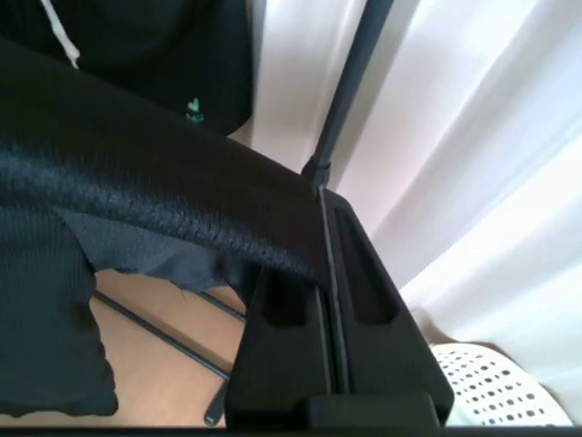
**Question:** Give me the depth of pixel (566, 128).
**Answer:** 48 cm

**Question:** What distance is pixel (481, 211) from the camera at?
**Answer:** 62 cm

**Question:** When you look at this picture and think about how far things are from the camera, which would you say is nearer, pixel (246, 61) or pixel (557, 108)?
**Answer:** pixel (557, 108)

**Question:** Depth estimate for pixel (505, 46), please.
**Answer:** 48 cm

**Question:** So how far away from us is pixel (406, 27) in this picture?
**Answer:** 46 cm

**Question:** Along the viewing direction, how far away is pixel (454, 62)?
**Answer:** 52 cm

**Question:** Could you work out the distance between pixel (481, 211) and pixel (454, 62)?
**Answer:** 24 cm

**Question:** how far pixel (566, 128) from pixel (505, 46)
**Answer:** 12 cm

